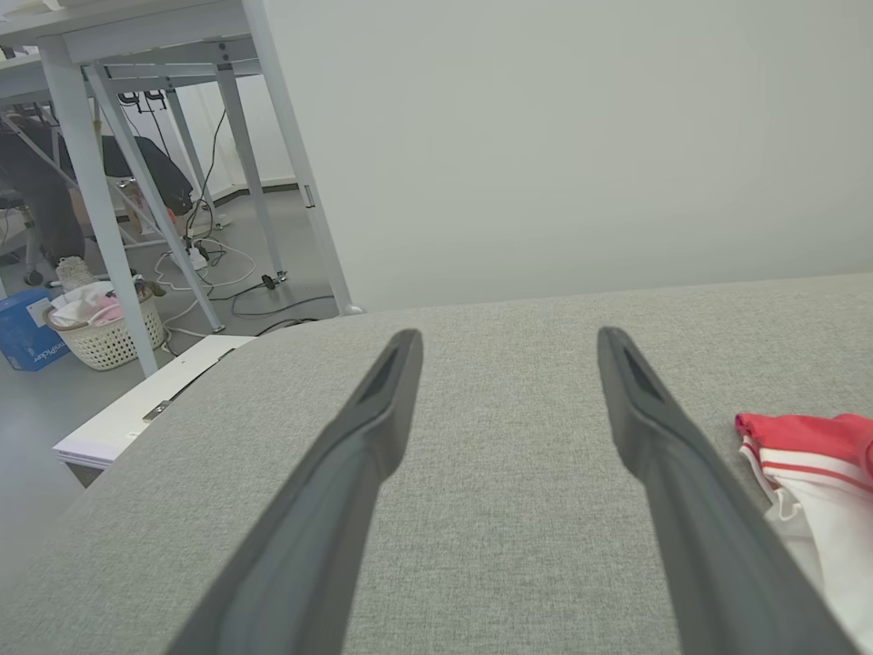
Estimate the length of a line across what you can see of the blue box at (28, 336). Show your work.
True size ≈ 22.4 cm
Edges: (8, 297), (44, 365)
Apparent size = √((44 - 8)² + (365 - 297)²) = 77 px
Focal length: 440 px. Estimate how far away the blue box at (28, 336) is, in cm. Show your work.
Depth = focal length × true size / apparent size = 440 × 22.4 / 77 = 128.0 cm
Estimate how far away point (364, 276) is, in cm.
75.2
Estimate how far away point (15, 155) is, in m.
1.736
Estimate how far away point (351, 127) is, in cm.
62.8
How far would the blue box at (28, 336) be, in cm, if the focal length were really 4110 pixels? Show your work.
Depth = focal length × true size / apparent size = 4110 × 22.4 / 77 = 1195.6 cm
